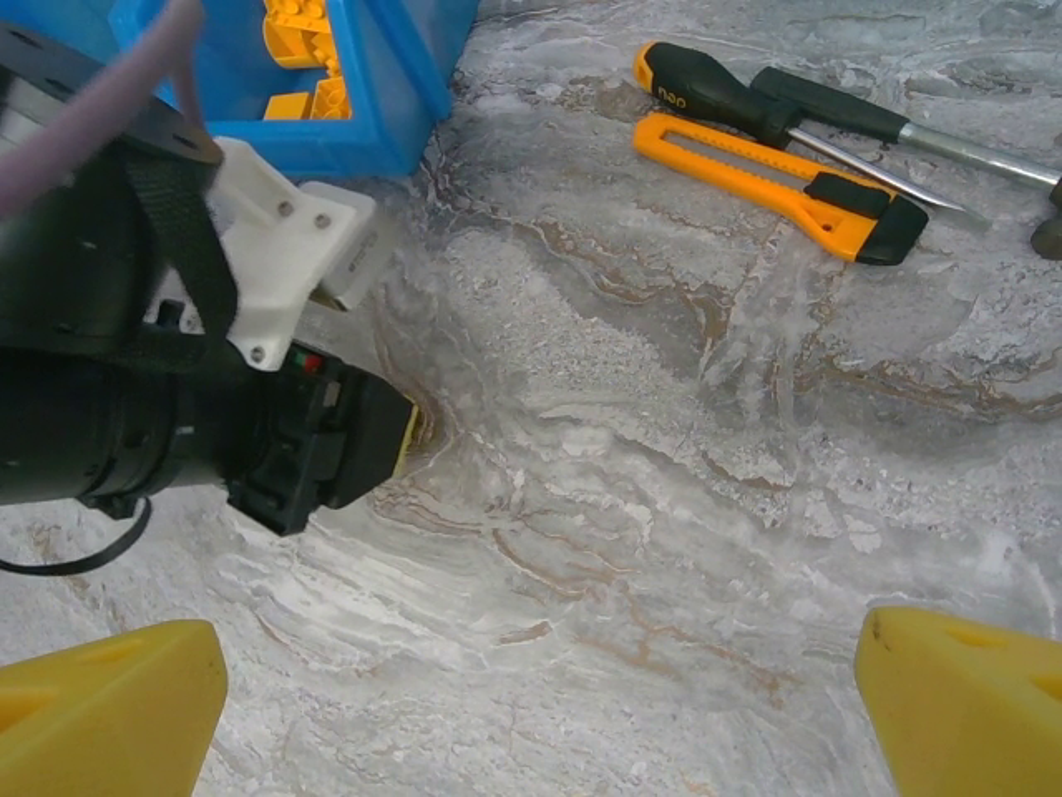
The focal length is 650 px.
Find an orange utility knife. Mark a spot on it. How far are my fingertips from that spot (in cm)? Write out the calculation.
Where the fingertips would meet: at (540, 644), depth ≈ 9.3 cm
Orange utility knife: at (857, 220), depth ≈ 29.4 cm
Ahead = object depth − fingertip depth = 29.4 − 9.3 = 20.1 cm
Right of the fingertips ≈ 14.7 cm
Down from the fingertips ≈ -11.7 cm
Total distance = √(ahead² + right² + down²) = √(20.1² + 14.7² + (-11.7)²) = 27.5 cm
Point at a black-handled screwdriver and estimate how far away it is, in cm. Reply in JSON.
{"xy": [684, 78], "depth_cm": 33.6}
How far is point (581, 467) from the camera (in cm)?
30.8
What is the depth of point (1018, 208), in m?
0.288
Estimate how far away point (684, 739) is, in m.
0.257
